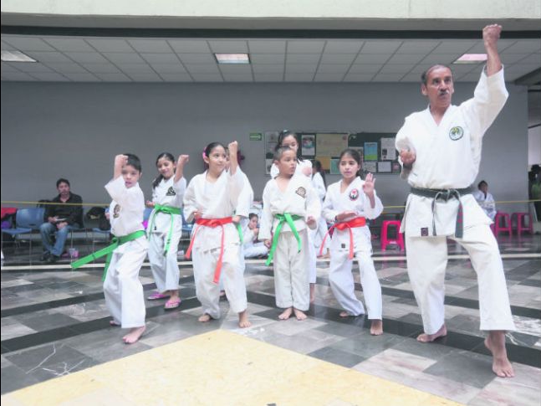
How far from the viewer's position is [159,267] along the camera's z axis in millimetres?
3858

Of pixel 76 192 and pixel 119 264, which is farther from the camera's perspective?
pixel 76 192

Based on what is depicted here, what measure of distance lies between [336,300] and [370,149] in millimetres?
6081

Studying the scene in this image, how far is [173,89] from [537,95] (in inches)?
386

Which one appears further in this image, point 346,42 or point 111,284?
point 346,42

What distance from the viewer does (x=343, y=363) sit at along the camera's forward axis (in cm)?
221

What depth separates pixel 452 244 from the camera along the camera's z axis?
7.64m

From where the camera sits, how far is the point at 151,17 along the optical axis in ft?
19.8

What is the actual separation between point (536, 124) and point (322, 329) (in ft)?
53.5

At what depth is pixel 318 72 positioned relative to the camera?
27.3ft

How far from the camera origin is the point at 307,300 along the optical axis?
3158 mm

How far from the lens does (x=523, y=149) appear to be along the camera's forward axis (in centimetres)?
928

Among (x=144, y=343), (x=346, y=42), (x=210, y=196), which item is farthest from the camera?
(x=346, y=42)

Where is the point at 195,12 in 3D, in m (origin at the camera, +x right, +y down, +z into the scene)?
(-1.12, -2.82, 6.01)

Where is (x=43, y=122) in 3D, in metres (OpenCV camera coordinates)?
(-4.96, -1.76, 8.87)

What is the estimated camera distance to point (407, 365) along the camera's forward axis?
2177 mm

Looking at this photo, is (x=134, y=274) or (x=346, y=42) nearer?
(x=134, y=274)

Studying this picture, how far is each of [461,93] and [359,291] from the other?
7153 mm

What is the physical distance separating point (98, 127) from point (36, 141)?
4.51 feet

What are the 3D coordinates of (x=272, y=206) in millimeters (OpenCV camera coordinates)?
(13, 26, 3195)

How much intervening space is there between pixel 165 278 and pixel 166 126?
5.85 m

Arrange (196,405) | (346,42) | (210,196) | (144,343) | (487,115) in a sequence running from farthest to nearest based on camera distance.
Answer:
(346,42)
(210,196)
(144,343)
(487,115)
(196,405)

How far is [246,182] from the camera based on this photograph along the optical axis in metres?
3.13
